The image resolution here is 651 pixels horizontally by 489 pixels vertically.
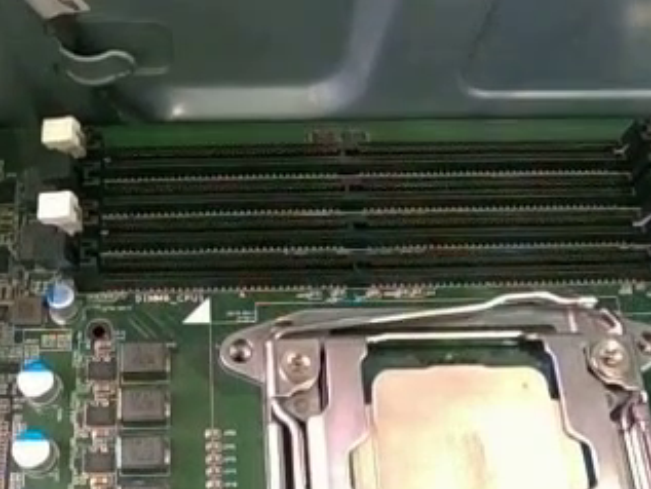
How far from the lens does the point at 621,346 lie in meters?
0.191

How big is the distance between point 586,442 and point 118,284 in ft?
0.352

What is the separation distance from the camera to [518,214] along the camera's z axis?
0.208 meters

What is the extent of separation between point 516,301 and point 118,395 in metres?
0.093

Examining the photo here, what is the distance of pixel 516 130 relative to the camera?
21.9 centimetres

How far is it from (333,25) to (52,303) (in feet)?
0.293

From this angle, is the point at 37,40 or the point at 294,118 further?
the point at 294,118

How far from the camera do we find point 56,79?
19.0 centimetres

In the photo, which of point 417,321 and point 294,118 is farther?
point 294,118

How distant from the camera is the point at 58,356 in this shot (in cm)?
17.7

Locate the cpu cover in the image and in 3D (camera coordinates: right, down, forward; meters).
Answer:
(313,422), at (-0.003, 0.038, 0.175)

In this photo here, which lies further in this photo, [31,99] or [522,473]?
[31,99]

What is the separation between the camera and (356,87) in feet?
0.684

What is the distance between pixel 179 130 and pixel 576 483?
0.123 meters

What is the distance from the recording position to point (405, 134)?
215 millimetres

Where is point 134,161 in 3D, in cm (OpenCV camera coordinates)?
(-4.7, -2.1, 19.8)

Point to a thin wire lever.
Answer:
[452,311]

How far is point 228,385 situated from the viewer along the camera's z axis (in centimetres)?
18.1

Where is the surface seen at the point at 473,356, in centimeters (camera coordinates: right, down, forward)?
(3.2, 2.5, 18.8)
